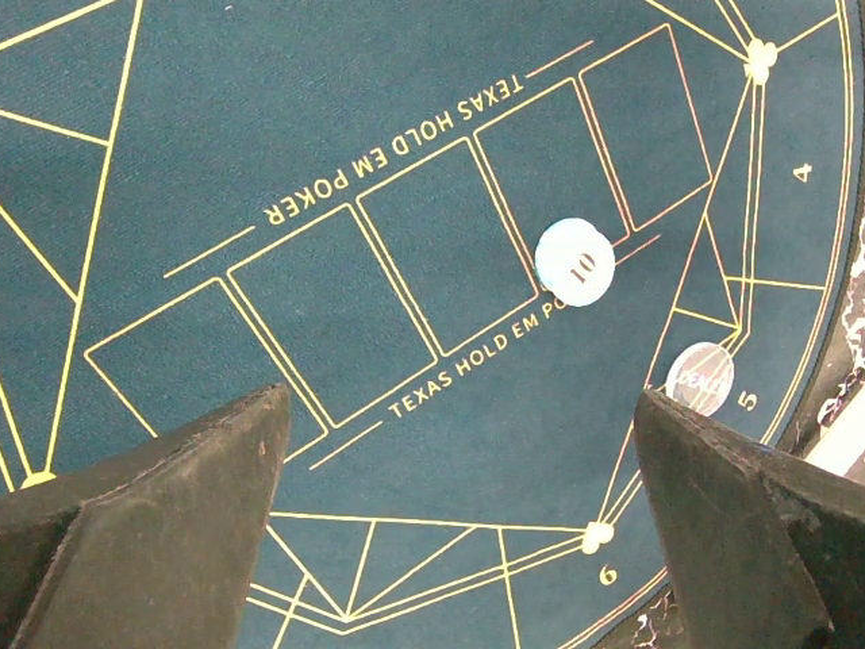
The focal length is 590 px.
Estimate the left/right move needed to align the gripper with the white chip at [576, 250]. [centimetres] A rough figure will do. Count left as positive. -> -6
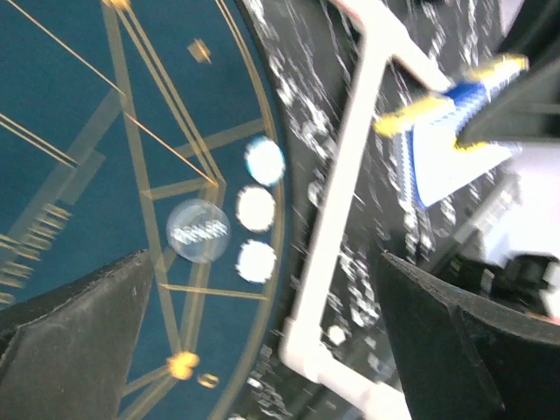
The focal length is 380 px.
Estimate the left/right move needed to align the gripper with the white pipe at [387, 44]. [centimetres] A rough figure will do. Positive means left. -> -13
